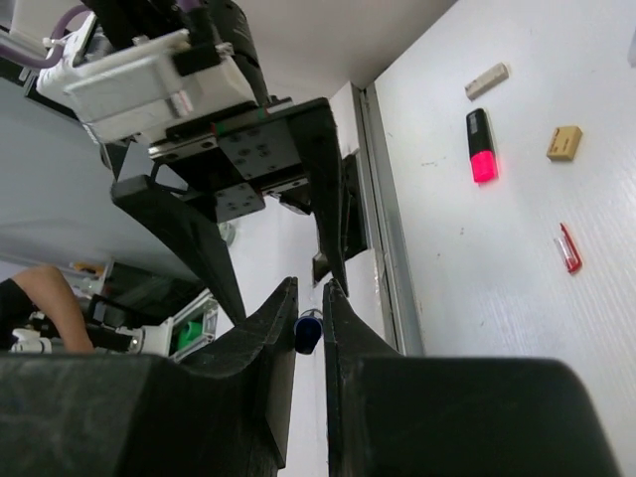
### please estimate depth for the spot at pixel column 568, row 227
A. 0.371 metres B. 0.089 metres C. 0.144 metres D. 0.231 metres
A

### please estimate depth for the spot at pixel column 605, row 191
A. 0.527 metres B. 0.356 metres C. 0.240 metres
B

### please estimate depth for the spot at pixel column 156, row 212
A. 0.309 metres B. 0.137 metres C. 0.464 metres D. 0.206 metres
D

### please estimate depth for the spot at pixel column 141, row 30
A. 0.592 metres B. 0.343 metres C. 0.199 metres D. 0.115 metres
C

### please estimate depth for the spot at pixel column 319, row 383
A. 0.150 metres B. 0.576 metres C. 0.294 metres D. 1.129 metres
B

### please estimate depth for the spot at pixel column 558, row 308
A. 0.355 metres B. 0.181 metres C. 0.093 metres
A

